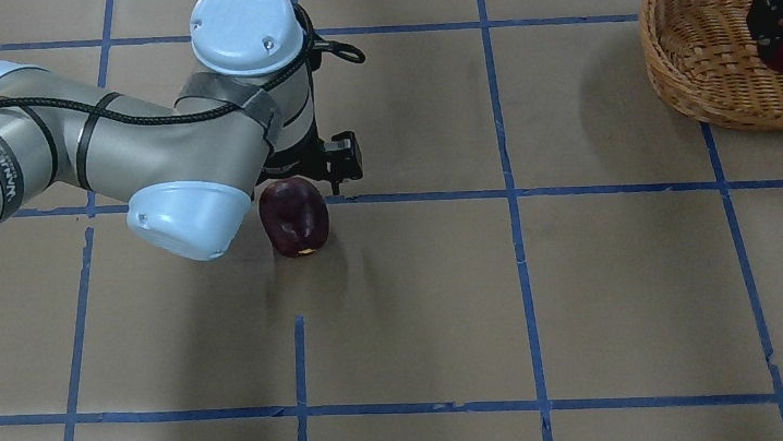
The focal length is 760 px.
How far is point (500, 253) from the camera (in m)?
0.845
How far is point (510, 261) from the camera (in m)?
0.839
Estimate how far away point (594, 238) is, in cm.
84.5
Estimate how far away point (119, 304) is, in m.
0.843
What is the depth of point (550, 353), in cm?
79.8
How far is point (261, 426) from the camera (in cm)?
78.0
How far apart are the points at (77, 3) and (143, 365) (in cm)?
50.7
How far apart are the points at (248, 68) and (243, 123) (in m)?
0.038
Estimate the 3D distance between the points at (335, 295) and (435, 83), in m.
0.301
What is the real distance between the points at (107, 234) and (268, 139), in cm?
38.9
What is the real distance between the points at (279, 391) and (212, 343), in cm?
9.0
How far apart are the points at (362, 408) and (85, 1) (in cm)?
64.3
